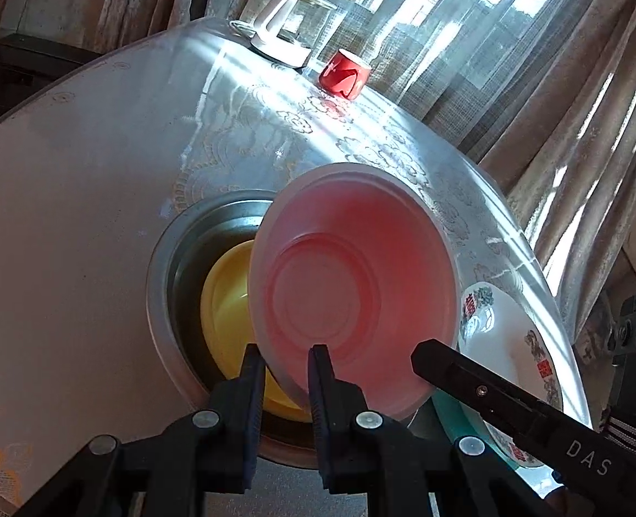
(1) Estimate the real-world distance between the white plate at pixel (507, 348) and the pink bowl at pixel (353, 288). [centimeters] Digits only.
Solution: 25.6
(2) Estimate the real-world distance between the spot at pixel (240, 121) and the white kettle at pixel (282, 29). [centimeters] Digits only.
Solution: 38.1
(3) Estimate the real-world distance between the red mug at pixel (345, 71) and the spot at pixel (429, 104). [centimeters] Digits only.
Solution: 66.3
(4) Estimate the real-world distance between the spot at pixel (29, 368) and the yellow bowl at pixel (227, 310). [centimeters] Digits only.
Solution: 11.9
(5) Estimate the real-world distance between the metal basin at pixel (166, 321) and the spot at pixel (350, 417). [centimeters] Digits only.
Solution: 9.2
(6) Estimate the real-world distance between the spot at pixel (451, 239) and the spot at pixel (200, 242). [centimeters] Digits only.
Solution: 40.0
